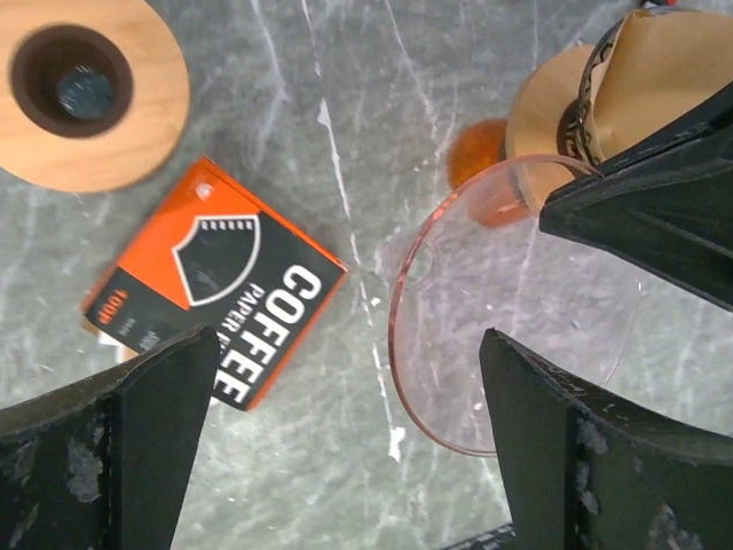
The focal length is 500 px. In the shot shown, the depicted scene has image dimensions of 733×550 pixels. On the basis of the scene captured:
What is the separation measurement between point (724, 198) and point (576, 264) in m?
0.35

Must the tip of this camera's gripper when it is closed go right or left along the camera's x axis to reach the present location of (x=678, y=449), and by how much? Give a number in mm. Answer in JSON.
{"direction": "right", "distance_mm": 45}

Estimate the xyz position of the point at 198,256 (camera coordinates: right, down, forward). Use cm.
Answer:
(-11.6, -1.3, 34.2)

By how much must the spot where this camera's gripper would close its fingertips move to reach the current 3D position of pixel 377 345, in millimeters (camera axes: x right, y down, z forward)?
(15, 45, 293)

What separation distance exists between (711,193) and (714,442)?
118 mm

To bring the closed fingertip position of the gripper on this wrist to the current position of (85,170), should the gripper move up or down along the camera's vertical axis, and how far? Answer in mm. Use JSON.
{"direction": "up", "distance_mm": 77}

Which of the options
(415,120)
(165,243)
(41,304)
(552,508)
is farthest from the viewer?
(415,120)

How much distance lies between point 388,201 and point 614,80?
20.7 cm

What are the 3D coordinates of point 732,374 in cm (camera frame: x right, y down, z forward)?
(41.8, 11.3, 55.7)

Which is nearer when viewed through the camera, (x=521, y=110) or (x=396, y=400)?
(x=521, y=110)

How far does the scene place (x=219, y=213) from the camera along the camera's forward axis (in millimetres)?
342

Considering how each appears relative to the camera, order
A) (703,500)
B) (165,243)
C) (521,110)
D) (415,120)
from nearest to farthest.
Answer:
(703,500)
(521,110)
(165,243)
(415,120)

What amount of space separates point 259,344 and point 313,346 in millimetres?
73

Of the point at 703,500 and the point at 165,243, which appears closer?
the point at 703,500

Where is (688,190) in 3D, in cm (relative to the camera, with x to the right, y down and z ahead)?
(10.4, -2.7, 15.8)

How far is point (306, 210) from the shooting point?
1.365ft

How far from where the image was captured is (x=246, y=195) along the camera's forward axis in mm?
349

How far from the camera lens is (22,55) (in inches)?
10.33

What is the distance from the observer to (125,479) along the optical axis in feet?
0.30

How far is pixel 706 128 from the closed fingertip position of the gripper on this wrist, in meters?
0.13

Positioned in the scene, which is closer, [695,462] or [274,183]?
[695,462]

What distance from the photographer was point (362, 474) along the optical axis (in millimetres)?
449

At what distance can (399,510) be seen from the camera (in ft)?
1.51

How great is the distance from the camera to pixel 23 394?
371mm

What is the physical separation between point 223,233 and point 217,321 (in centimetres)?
6.3

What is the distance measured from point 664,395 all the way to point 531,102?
15.62 inches

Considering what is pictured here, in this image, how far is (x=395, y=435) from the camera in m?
0.45
